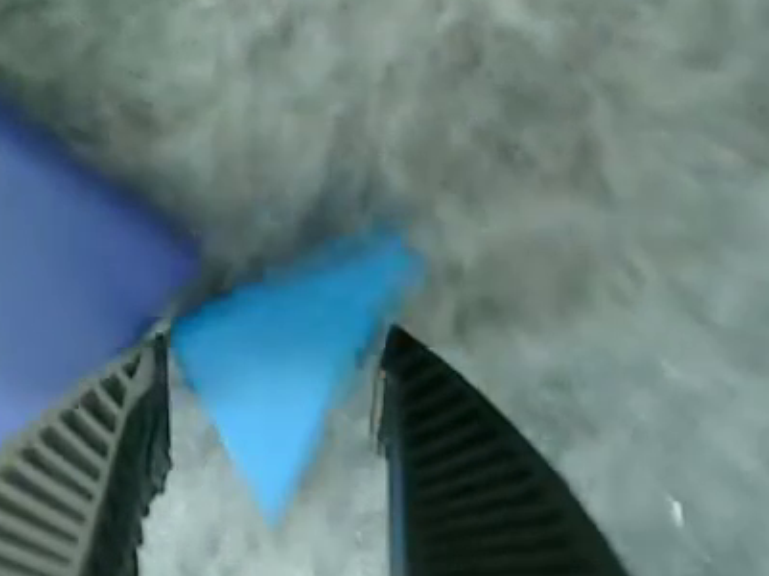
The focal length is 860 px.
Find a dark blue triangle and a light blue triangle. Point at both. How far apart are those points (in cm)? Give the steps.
Dark blue triangle: at (12, 244), depth ≈ 11.4 cm
Light blue triangle: at (290, 340), depth ≈ 11.7 cm
Offset across the image ≈ 3.9 cm
Depth offset = 11.7 − 11.4 = 0.3 cm
Straight-line distance = √(offset across the image² + depth offset²) = √(3.9² + 0.3²) = 3.9 cm
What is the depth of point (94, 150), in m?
0.115
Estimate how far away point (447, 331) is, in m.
0.126
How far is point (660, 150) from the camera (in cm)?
11.5
